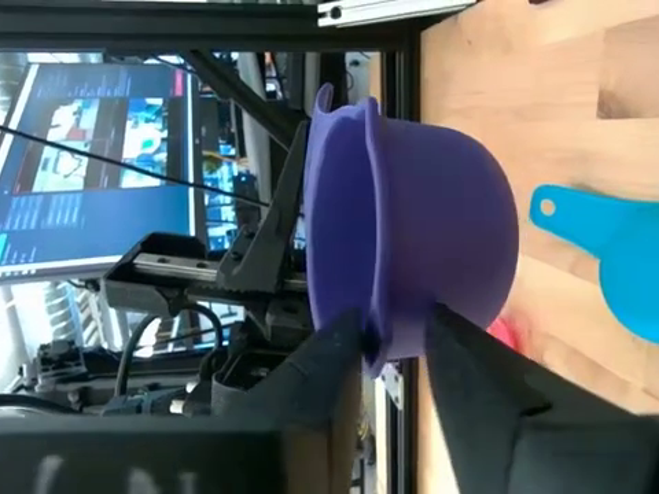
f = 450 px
Query: Tell me the distance from the camera to point x=592, y=324. Reply in plain English.
Result: That's 257 mm.
Query: What distance separates point x=593, y=99 from the camera? Reply in plain English.
Result: That's 240 mm.
Query: In this picture, how far from the camera is point x=404, y=235? Reply in plain English.
Result: The camera is 98 mm from point x=404, y=235.
